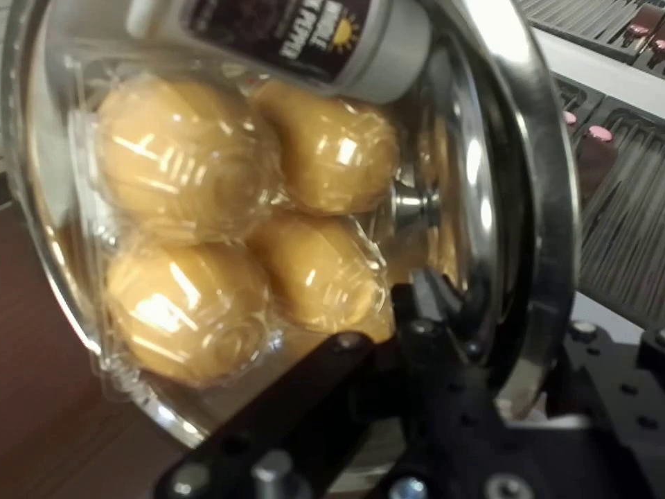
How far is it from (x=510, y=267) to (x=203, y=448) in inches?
2.92

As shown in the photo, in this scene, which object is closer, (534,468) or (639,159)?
(534,468)

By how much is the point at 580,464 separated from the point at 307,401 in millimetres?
50

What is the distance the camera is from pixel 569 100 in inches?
14.64

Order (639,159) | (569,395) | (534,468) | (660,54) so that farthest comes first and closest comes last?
(660,54) → (639,159) → (569,395) → (534,468)

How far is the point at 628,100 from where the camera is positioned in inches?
14.78

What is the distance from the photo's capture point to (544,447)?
3.46 inches

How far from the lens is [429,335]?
0.380 feet

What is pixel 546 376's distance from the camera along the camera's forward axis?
0.114m

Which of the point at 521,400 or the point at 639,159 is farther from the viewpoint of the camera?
the point at 639,159

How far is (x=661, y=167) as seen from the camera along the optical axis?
13.52 inches

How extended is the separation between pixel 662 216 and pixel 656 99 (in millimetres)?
117

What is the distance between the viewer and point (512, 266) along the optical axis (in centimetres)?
11.4

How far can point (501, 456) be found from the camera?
0.250 feet

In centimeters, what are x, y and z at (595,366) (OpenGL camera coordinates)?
(5.5, -2.4, -10.2)

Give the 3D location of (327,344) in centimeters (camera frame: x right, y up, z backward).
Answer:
(-0.1, -2.2, -11.9)

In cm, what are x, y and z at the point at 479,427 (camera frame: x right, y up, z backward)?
(2.5, -3.0, -8.5)

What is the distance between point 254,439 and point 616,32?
0.508 m

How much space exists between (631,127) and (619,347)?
0.317m

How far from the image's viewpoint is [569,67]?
15.71 inches

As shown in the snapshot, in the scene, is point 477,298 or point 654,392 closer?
point 654,392

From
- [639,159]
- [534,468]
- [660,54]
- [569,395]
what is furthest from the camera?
[660,54]

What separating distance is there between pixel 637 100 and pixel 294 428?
1.314 ft
